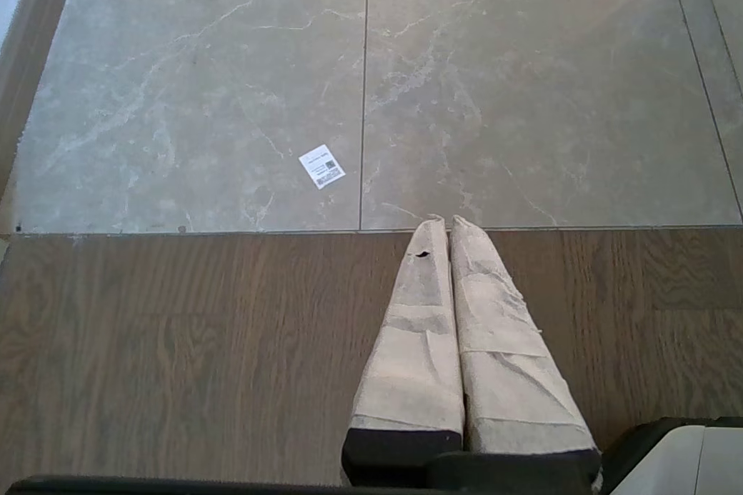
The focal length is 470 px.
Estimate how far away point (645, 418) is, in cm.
64.4
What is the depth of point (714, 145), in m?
0.793
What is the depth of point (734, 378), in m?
0.662
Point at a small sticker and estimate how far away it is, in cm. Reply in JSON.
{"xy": [321, 164], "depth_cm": 79.1}
